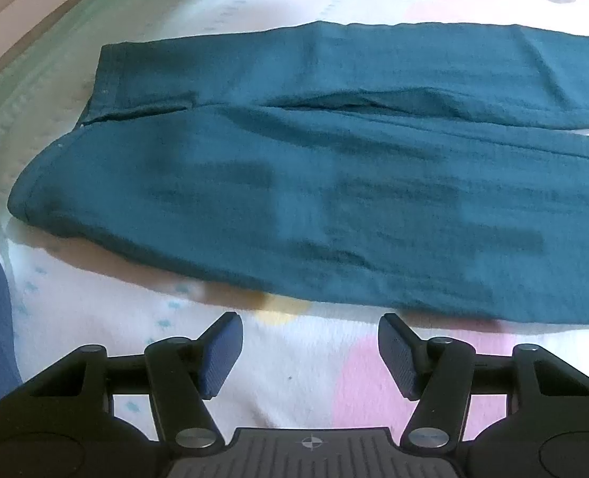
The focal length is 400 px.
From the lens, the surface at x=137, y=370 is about 8.8 cm away.
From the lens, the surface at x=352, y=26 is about 44.5 cm away.
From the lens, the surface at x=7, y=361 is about 23.8 cm away.
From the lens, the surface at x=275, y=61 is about 41.4 cm away.
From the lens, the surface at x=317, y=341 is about 24.6 cm away.
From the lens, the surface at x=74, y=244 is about 30.4 cm away.
